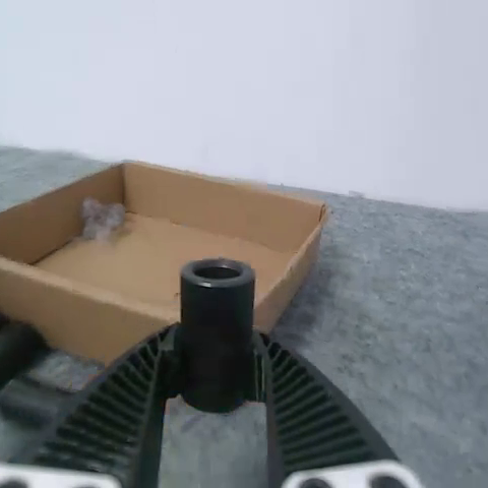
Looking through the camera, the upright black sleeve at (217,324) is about 11.1 centimeters away.
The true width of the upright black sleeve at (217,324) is 2.0 centimeters.
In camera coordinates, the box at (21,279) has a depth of 19.7 centimeters.
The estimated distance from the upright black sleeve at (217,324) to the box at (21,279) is 12.4 centimeters.
